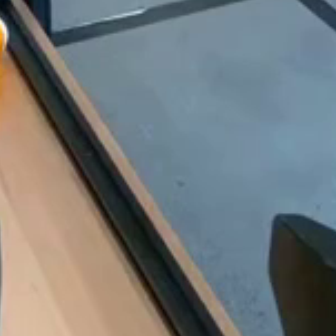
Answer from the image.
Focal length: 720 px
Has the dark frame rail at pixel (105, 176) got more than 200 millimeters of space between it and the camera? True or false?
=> True.
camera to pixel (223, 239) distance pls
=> Pixel (223, 239) sits about 148.3 centimeters away.
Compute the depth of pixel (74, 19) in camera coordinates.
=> The camera is 199.1 centimeters from pixel (74, 19).
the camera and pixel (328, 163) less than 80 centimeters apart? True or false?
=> False.
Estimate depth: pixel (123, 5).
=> Around 206.0 centimeters.
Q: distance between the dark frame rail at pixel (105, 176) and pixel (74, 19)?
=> It comes to 157.7 centimeters.
